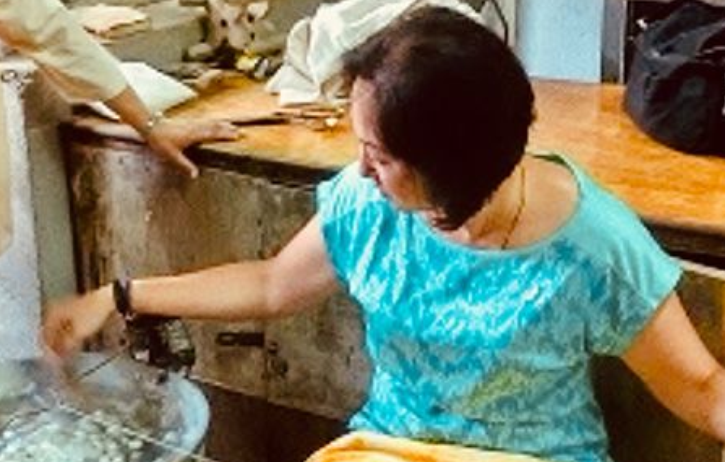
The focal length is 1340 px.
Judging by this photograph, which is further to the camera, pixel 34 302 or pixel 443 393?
pixel 34 302

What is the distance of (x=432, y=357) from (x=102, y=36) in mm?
1478

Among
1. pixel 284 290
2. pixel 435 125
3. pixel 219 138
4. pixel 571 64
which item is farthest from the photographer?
pixel 571 64

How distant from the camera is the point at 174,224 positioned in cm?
303

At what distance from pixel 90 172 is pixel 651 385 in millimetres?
1479

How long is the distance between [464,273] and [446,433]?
29 centimetres

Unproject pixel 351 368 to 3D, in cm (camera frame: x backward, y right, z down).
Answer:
(-290, -2, 30)

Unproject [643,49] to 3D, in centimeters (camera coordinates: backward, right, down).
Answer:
(-301, 62, -40)

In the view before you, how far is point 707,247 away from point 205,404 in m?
0.96

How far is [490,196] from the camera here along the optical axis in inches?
79.7

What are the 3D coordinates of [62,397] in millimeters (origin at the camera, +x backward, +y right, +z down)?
(-2496, -563, 313)

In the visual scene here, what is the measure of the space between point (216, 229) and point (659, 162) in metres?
0.96

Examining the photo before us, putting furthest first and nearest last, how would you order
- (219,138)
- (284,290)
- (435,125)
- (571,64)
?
(571,64), (219,138), (284,290), (435,125)

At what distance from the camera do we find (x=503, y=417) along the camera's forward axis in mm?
2235

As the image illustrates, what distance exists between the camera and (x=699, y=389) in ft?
7.07

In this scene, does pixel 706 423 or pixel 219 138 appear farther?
pixel 219 138

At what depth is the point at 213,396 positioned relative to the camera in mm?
3194

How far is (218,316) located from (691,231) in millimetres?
876

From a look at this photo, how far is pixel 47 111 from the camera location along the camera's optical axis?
305 centimetres

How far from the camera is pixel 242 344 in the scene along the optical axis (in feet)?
9.99

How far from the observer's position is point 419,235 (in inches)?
87.7

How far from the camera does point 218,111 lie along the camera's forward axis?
3190 millimetres

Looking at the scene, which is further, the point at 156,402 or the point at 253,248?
the point at 253,248
